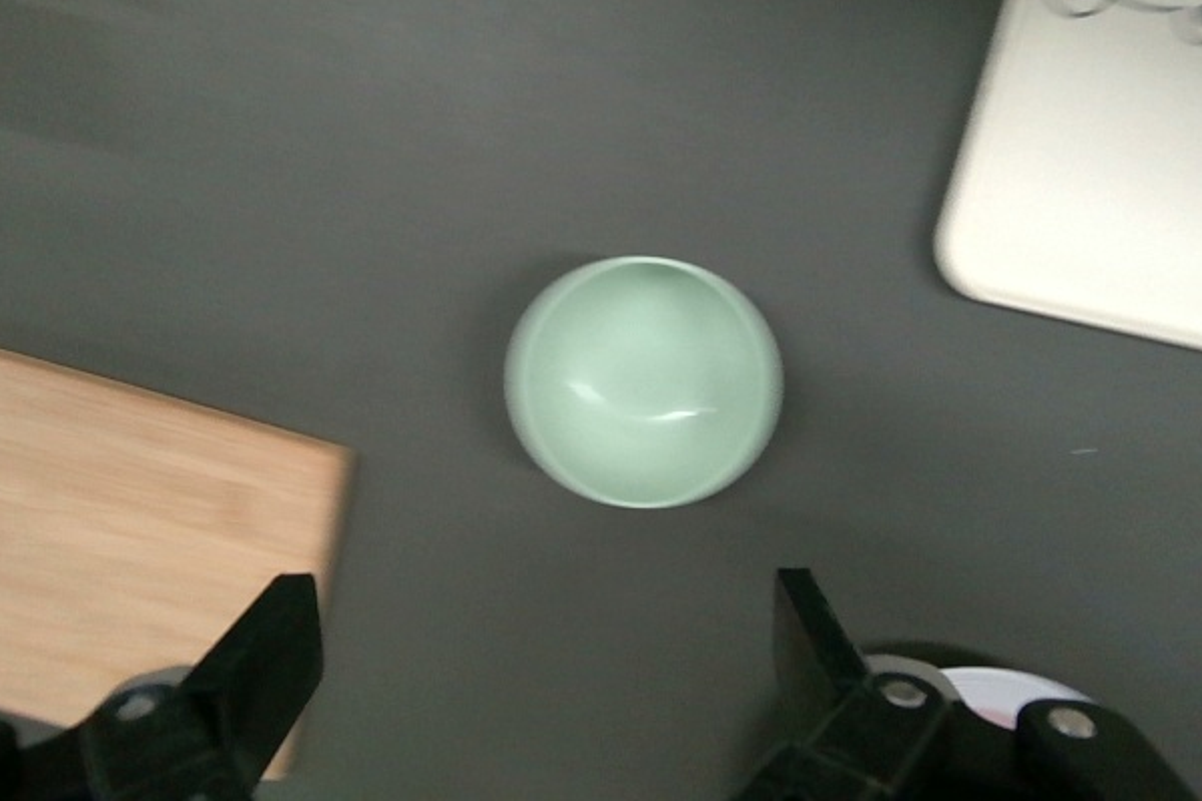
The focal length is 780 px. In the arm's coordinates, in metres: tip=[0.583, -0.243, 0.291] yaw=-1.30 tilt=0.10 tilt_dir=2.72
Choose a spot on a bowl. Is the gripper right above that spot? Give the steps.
Bowl: pixel (643, 378)
Going straight down, the gripper lands at: (611, 353)
Gap right in the image ≈ 0.019 m
Gap up in the image ≈ -0.015 m
Image right, in the arm's axes = (cos(yaw), sin(yaw)) = (cos(-1.30), sin(-1.30)) = (0.267, -0.964)
Image up, in the arm's axes = (-sin(yaw), cos(yaw)) = (0.964, 0.267)
Move = gap right × image right + gap up × image up = 0.019 × (0.267, -0.964) + (-0.015) × (0.964, 0.267) = (-0.009, -0.022) m
New position = tip + move = (0.583, -0.243) + (-0.009, -0.022) = (0.574, -0.265) m
Length of the move = √((-0.009)² + (-0.022)²) = 0.024 m
Lined up (within 0.02 m)? 0.024 ≥ 0.02, so no
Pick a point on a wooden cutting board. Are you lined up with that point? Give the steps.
Wooden cutting board: pixel (121, 514)
Going straight down, the gripper lands at: (611, 353)
Gap right in the image ≈ -0.307 m
Gap up in the image ≈ -0.099 m
Image right, in the arm's axes = (cos(yaw), sin(yaw)) = (cos(-1.30), sin(-1.30)) = (0.267, -0.964)
Image up, in the arm's axes = (-sin(yaw), cos(yaw)) = (0.964, 0.267)
Move = gap right × image right + gap up × image up = -0.307 × (0.267, -0.964) + (-0.099) × (0.964, 0.267) = (-0.177, 0.270) m
New position = tip + move = (0.583, -0.243) + (-0.177, 0.270) = (0.406, 0.027) m
Length of the move = √((-0.177)² + 0.270²) = 0.323 m
Lined up (within 0.02 m)? 0.323 ≥ 0.02, so no
